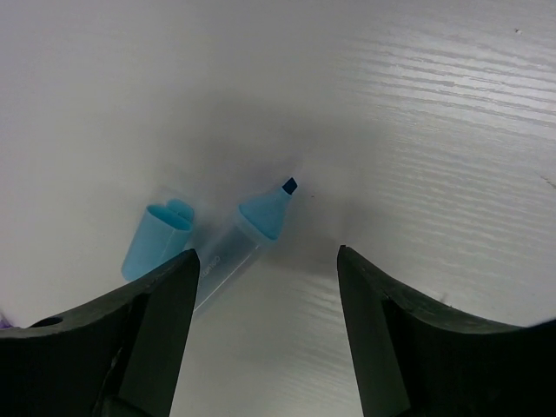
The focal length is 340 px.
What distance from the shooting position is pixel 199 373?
191 millimetres

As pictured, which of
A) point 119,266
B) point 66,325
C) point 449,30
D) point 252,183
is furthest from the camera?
point 119,266

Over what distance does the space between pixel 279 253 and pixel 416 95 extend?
0.090 metres

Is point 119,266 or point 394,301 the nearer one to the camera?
point 394,301

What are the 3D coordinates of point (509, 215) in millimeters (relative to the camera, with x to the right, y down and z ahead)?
(94, 2, 139)

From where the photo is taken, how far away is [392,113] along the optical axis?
5.45 inches

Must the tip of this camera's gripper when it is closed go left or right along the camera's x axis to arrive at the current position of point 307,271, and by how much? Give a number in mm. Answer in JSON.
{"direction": "right", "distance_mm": 19}

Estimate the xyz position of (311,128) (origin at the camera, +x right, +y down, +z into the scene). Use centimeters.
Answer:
(1.4, -3.5, 14.6)

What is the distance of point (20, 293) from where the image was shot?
20.2cm

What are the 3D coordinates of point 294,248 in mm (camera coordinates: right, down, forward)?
(7, 18, 161)

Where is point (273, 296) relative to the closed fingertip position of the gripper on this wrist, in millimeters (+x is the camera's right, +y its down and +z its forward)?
(2, 23, 20)

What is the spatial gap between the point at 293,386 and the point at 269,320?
4.0 cm

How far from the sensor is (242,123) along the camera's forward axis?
15.1cm

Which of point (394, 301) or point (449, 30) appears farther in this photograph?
point (449, 30)

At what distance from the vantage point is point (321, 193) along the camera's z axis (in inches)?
5.99

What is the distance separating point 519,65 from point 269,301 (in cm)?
14.3

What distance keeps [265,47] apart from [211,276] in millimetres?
107

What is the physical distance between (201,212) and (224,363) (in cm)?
8.5

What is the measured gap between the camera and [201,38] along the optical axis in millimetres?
146

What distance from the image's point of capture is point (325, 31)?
136mm

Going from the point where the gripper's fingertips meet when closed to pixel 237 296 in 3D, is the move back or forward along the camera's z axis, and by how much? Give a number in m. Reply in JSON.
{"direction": "forward", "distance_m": 0.024}

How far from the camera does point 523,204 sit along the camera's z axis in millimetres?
137

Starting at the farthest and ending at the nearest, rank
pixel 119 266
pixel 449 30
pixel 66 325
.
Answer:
1. pixel 119 266
2. pixel 449 30
3. pixel 66 325

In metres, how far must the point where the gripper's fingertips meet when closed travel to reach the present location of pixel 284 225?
0.018

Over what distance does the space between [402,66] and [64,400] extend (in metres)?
0.145

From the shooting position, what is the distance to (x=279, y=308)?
171 mm

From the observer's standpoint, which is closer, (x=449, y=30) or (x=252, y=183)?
(x=449, y=30)
